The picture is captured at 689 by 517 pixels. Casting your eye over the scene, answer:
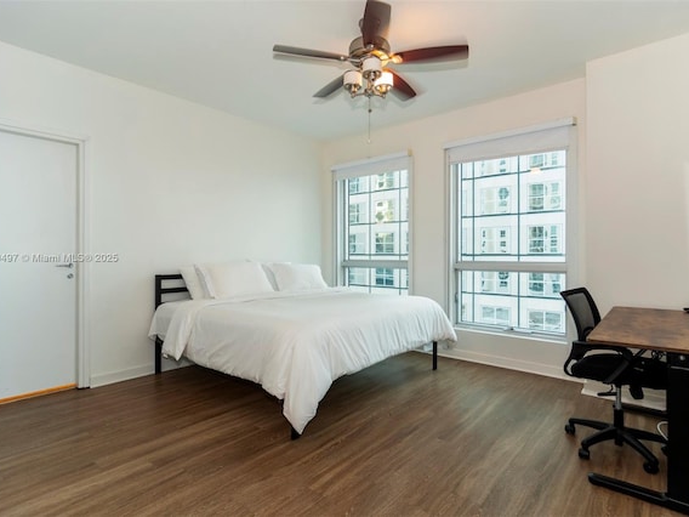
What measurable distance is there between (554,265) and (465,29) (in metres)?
2.24

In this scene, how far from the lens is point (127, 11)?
2.53 meters

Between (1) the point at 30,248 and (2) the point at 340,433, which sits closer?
(2) the point at 340,433

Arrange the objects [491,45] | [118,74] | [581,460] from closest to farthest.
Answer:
1. [581,460]
2. [491,45]
3. [118,74]

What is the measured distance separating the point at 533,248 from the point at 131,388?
155 inches

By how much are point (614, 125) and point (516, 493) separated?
2.83m

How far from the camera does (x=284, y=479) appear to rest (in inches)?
77.7

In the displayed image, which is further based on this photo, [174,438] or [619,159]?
[619,159]

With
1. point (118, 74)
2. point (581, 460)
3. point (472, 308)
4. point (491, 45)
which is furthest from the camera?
point (472, 308)

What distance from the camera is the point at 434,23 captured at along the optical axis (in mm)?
2592

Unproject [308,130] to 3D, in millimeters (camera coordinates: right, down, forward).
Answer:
(-460, -1654, 4993)

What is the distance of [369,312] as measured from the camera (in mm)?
2966

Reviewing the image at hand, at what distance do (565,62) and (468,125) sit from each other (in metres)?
1.10

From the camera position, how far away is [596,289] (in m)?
3.13

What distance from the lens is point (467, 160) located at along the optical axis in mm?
4123

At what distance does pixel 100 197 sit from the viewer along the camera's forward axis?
345 centimetres

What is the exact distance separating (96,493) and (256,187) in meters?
3.48

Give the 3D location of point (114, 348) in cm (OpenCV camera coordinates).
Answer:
(-209, 82, 354)

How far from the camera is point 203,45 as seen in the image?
2924mm

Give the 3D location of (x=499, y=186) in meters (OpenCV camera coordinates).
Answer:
(1.64, -0.76, 4.05)

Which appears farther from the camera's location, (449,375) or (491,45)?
(449,375)

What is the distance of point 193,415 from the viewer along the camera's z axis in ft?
9.11

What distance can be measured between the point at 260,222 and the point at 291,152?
3.59ft
